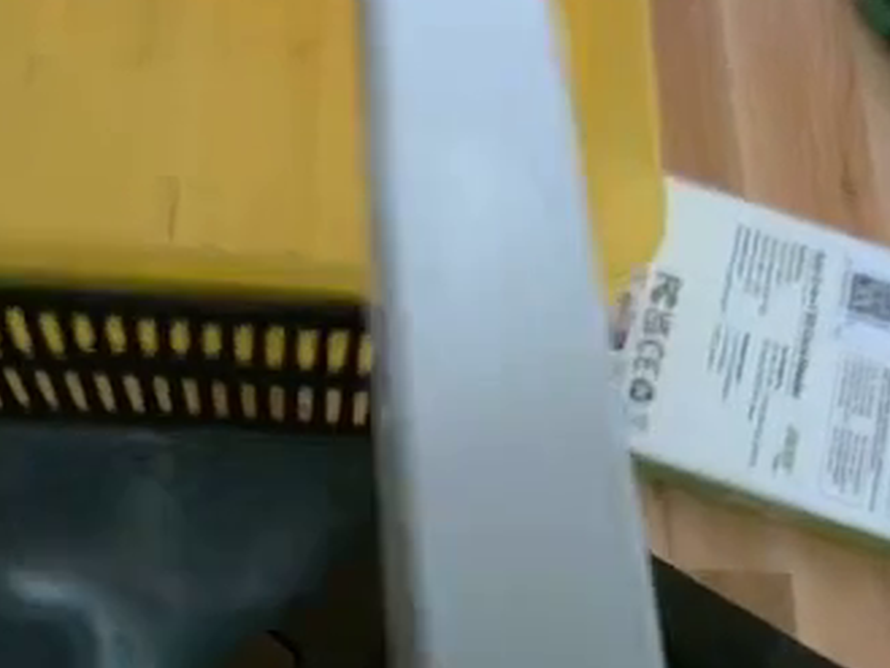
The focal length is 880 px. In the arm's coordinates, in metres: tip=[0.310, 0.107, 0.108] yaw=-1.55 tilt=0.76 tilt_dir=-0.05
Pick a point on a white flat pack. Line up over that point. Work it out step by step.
White flat pack: pixel (493, 458)
Spot straight below the gripper: (501, 564)
Offset right in the image ≈ -0.007 m
Offset up in the image ≈ -0.004 m
Image right, in the arm's axes = (cos(yaw), sin(yaw)) = (cos(-1.55), sin(-1.55)) = (0.021, -1.000)
Image up, in the arm's axes = (-sin(yaw), cos(yaw)) = (1.000, 0.021)
Move = offset right × image right + offset up × image up = -0.007 × (0.021, -1.000) + (-0.004) × (1.000, 0.021) = (-0.004, 0.007) m
Goal = tip + move = (0.310, 0.107) + (-0.004, 0.007) = (0.306, 0.114) m
Distance to move = √((-0.004)² + 0.007²) = 0.008 m
Lined up already (within 0.02 m)? 0.008 < 0.02, so yes
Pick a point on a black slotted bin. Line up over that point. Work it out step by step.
Black slotted bin: pixel (36, 539)
Spot straight below the gripper: (501, 564)
Offset right in the image ≈ -0.097 m
Offset up in the image ≈ 0.030 m
Image right, in the arm's axes = (cos(yaw), sin(yaw)) = (cos(-1.55), sin(-1.55)) = (0.021, -1.000)
Image up, in the arm's axes = (-sin(yaw), cos(yaw)) = (1.000, 0.021)
Move = offset right × image right + offset up × image up = -0.097 × (0.021, -1.000) + 0.030 × (1.000, 0.021) = (0.028, 0.098) m
Goal = tip + move = (0.310, 0.107) + (0.028, 0.098) = (0.338, 0.205) m
Distance to move = √(0.028² + 0.098²) = 0.102 m
Lined up already (within 0.02 m)? 0.102 ≥ 0.02, so no
